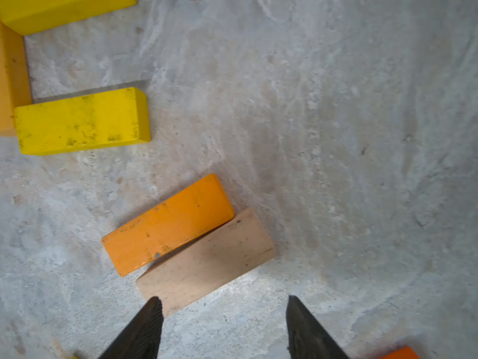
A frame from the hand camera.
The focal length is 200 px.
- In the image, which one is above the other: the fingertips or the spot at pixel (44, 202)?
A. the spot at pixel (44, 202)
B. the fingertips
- A.
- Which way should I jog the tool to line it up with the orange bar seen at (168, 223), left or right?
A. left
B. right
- A.
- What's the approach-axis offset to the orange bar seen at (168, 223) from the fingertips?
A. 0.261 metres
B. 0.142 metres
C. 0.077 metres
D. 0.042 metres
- D.
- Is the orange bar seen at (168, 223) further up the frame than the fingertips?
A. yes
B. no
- A.
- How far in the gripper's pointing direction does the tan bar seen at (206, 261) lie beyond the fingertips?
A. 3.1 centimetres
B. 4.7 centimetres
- A.
